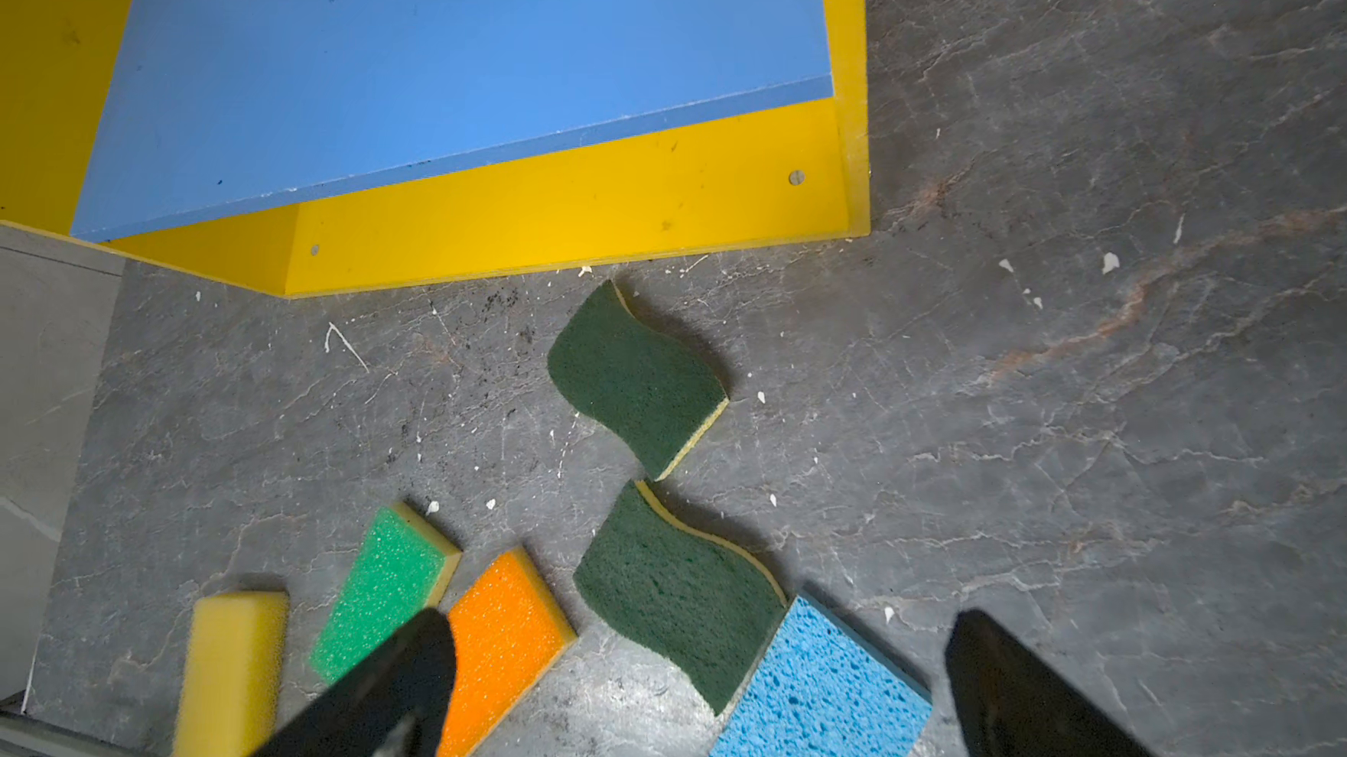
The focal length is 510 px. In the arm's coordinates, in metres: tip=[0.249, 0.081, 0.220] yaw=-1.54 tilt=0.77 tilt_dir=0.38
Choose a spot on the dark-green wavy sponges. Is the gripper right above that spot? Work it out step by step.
Dark-green wavy sponges: pixel (636, 381)
Going straight down, the gripper lands at: (817, 525)
Error right in the image ≈ -0.102 m
Error up in the image ≈ 0.079 m
Image right, in the arm's axes = (cos(yaw), sin(yaw)) = (cos(-1.54), sin(-1.54)) = (0.031, -1.000)
Image up, in the arm's axes = (-sin(yaw), cos(yaw)) = (1.000, 0.031)
Move = error right × image right + error up × image up = -0.102 × (0.031, -1.000) + 0.079 × (1.000, 0.031) = (0.076, 0.104) m
Target = tip + move = (0.249, 0.081) + (0.076, 0.104) = (0.325, 0.185) m
Length of the move = √(0.076² + 0.104²) = 0.129 m
Lined up (within 0.02 m)? 0.129 ≥ 0.02, so no
